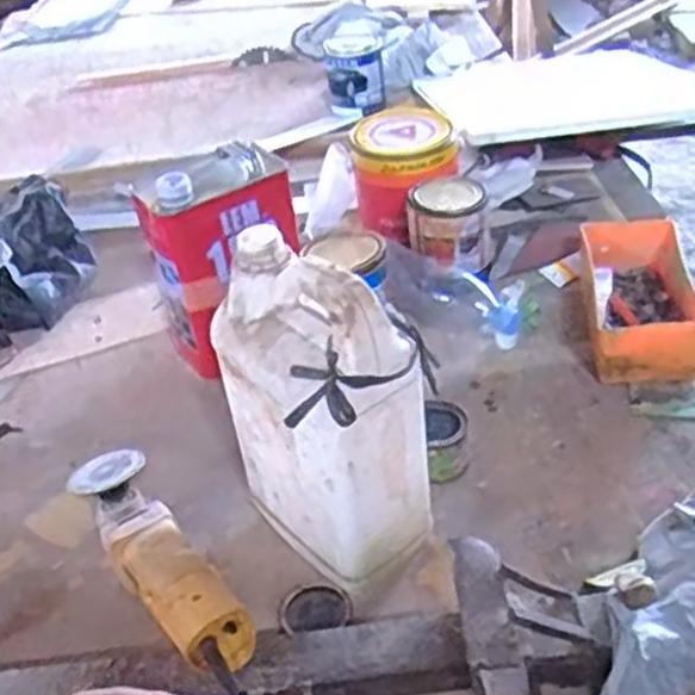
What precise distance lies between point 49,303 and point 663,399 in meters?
0.804

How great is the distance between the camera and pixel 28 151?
1.738 metres

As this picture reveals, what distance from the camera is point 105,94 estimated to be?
1.866 meters

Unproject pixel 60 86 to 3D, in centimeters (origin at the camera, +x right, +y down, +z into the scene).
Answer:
(-62.0, -56.4, 192.6)

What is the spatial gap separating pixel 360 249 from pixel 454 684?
535 millimetres

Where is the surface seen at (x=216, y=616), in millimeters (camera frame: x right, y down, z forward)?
(-103, 212, 694)

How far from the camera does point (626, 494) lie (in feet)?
2.880

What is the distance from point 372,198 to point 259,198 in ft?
0.870

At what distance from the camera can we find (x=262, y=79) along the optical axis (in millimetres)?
1887

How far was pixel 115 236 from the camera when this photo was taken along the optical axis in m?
1.397

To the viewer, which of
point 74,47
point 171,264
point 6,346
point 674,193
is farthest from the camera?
point 674,193

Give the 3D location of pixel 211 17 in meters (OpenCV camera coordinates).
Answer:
(-0.350, -0.852, 2.287)

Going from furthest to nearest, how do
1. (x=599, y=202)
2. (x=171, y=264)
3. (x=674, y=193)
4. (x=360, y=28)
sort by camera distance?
1. (x=674, y=193)
2. (x=360, y=28)
3. (x=599, y=202)
4. (x=171, y=264)

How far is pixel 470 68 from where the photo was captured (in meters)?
1.723

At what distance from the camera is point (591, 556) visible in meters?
0.827

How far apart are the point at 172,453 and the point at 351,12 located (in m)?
1.259

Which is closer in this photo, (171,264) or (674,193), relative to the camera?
(171,264)

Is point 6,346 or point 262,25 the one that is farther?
point 262,25

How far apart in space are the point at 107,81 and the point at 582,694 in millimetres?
1651

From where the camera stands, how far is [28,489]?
3.258 ft

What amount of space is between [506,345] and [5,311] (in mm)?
655

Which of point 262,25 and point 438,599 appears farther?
point 262,25

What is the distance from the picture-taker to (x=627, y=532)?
2.763 ft
